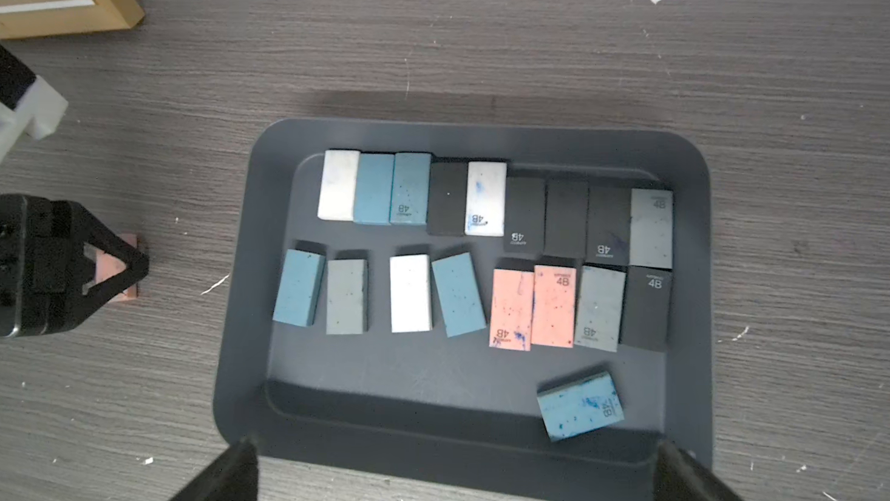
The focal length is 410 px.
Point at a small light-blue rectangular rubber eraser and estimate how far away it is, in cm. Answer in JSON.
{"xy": [581, 408], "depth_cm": 23.7}
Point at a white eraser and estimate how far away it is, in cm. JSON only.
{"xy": [407, 266], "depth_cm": 26.0}
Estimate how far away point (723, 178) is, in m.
0.255
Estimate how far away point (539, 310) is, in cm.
24.5
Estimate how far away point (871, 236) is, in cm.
23.8
